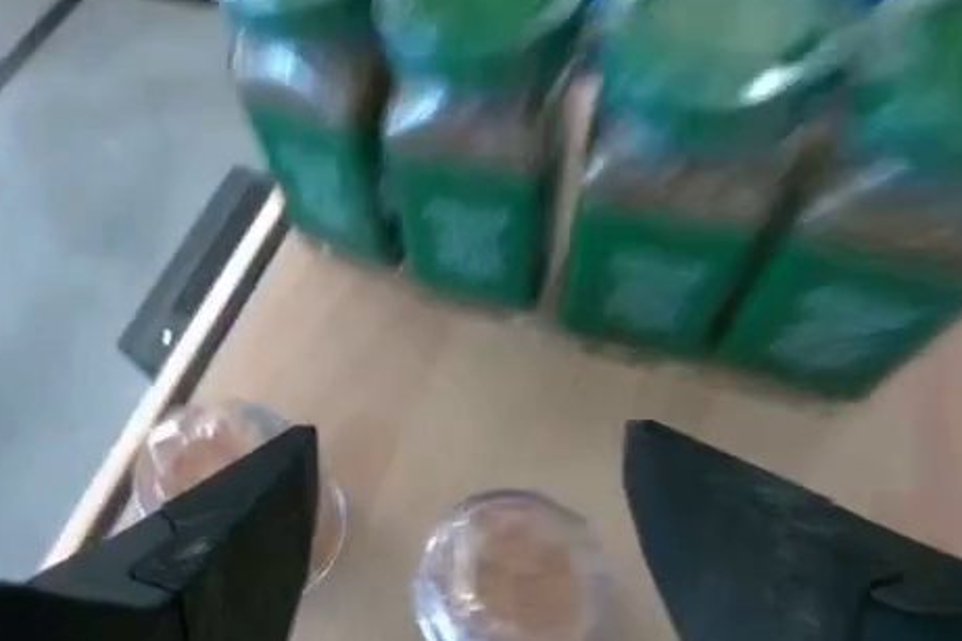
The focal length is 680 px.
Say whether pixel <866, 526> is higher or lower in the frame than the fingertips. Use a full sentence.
Pixel <866, 526> is lower in the frame.
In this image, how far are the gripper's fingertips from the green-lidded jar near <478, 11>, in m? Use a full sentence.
The green-lidded jar near <478, 11> is located 0.084 metres from the end effector's fingertips.
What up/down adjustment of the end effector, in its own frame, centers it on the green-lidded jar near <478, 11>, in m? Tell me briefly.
Go 0.069 metres up.
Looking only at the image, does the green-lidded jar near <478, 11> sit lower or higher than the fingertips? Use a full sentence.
In the image, the green-lidded jar near <478, 11> appears higher than the fingertips.
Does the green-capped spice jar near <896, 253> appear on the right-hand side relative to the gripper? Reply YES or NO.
YES
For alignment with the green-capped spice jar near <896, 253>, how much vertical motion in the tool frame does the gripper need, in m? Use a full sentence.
The gripper's vertical error to the green-capped spice jar near <896, 253>, expressed in its own frame, is 0.026 metres up.
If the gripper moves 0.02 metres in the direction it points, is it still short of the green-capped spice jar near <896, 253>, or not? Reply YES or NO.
YES
